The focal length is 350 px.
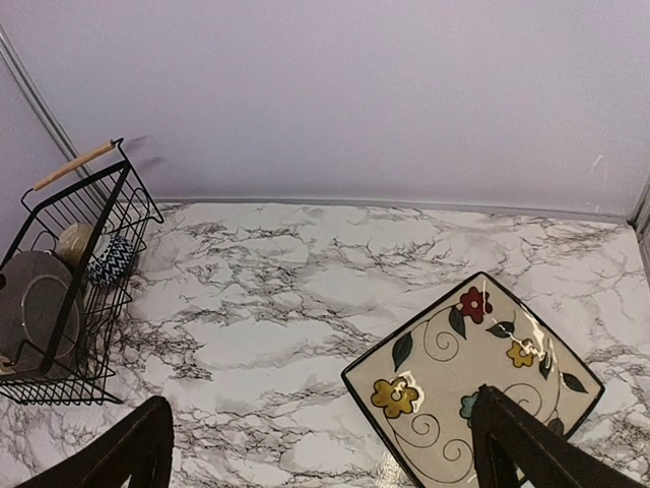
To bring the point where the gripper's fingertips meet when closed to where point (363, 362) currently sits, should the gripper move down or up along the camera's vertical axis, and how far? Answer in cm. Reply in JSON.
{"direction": "down", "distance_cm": 7.8}

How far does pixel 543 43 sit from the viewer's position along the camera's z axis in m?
0.291

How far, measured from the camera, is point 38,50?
0.508m

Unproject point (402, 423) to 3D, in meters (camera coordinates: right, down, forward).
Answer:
(0.086, 0.180, 0.309)

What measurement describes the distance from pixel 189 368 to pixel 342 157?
0.378 metres

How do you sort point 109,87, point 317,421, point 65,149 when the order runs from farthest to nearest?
1. point 65,149
2. point 109,87
3. point 317,421

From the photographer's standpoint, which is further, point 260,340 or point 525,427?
point 260,340

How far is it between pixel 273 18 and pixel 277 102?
128 mm

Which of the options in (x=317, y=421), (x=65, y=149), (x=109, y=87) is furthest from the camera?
(x=65, y=149)

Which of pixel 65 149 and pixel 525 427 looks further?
pixel 65 149

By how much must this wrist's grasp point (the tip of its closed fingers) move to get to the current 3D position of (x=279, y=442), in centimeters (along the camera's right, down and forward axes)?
(-4.1, 16.8, 24.5)

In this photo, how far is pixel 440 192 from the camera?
51.1 centimetres

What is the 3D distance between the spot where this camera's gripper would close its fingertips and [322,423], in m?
0.289

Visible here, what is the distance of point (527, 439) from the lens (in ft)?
0.202

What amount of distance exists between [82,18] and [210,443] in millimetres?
694

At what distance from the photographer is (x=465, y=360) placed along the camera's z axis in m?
0.337

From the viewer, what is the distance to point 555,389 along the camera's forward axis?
0.280m

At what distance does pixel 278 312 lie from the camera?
45.8cm

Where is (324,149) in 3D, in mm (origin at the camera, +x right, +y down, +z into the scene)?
(13, -140, 523)

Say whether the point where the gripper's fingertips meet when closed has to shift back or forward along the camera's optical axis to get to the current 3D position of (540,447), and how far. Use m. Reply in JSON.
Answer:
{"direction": "back", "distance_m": 0.037}

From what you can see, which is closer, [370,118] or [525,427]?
[525,427]

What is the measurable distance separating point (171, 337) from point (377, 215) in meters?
0.363

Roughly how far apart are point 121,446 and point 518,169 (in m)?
0.515

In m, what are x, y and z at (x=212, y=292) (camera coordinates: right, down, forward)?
(-0.157, 0.077, 0.513)

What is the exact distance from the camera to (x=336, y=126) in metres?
0.482

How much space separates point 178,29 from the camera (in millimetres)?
422

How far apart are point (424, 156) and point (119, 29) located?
52.9cm
